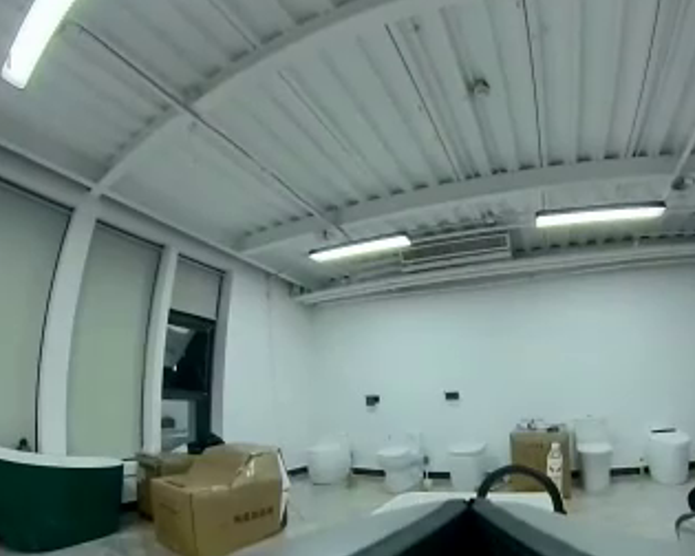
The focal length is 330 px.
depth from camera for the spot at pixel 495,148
Approx. 2320 mm
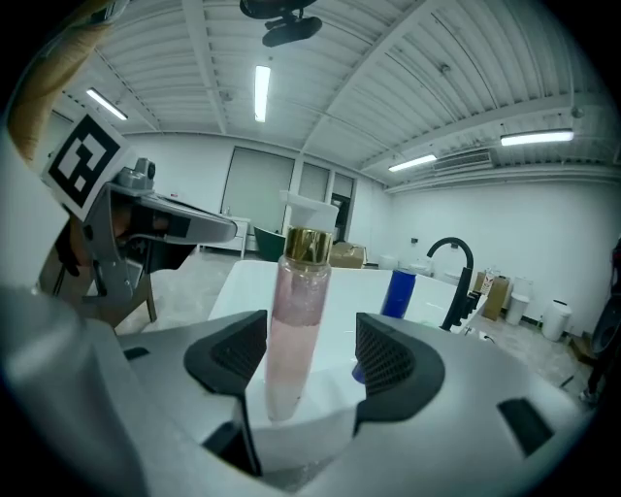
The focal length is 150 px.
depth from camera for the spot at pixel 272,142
Approx. 2866 mm
